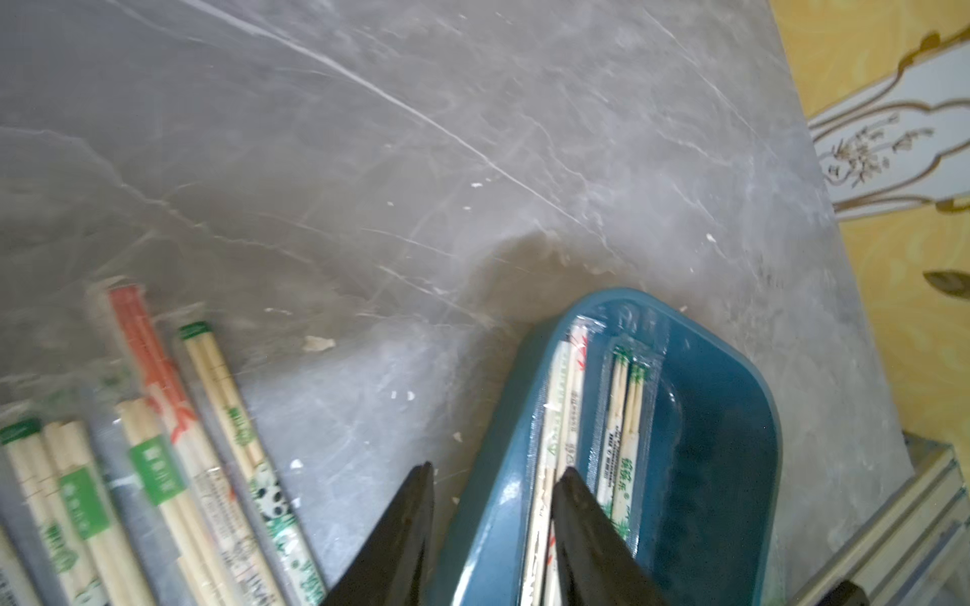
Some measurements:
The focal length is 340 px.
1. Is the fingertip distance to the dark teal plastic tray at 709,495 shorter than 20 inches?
Yes.
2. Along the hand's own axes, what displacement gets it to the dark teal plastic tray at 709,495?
5.5 inches to the right, 4.5 inches down and 3.0 inches forward.
